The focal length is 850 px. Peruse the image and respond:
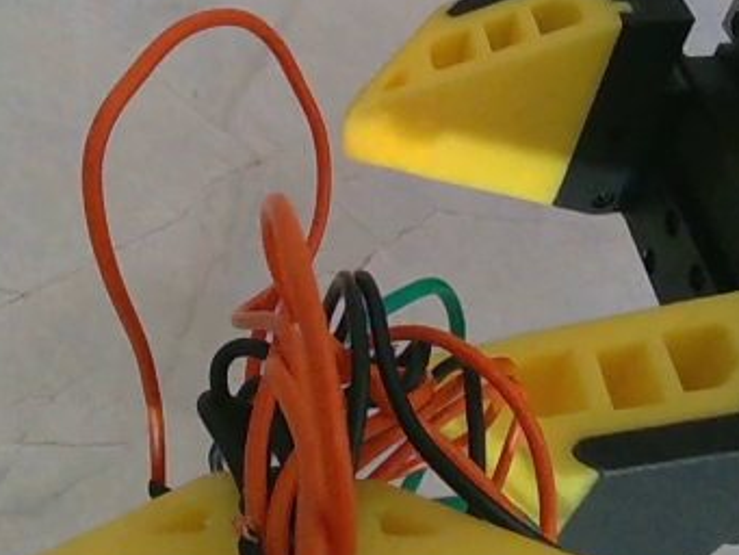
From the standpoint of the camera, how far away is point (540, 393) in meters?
0.143

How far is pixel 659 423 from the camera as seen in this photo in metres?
0.132

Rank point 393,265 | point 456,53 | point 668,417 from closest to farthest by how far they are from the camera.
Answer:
point 668,417
point 456,53
point 393,265

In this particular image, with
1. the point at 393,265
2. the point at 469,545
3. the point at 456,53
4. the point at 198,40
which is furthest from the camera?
the point at 393,265

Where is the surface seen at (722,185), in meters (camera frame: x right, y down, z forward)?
(0.073, -0.020, 0.184)

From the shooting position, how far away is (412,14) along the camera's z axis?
1.196 feet

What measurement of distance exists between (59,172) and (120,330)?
0.050 metres

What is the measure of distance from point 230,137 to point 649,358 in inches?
7.27

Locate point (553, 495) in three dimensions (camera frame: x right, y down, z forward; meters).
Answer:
(0.027, 0.032, 0.132)

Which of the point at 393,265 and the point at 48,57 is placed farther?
the point at 393,265

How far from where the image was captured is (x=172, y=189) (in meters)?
0.267

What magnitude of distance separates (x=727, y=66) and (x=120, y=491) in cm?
18.5

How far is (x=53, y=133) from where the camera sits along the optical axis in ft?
0.807

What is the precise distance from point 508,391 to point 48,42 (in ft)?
0.634

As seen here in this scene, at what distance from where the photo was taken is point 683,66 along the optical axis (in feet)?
0.649

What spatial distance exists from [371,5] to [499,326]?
0.142 metres

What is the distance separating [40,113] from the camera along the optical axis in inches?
9.64

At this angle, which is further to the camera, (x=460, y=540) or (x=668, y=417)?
(x=668, y=417)

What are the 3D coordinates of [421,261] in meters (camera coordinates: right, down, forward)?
(0.019, -0.007, 0.326)

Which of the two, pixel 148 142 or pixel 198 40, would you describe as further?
pixel 198 40

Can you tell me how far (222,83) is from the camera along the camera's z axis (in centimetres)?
29.0

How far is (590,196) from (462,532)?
0.154 metres

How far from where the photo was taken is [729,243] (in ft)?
0.603
